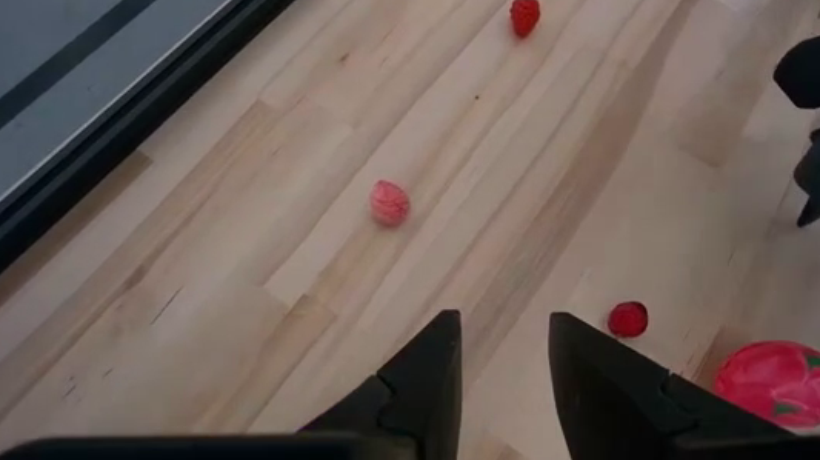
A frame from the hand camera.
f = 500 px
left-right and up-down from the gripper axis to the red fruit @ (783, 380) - 16.4 centimeters to the right / 10.1 centimeters down
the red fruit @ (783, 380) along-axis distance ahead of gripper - 13.1 centimeters
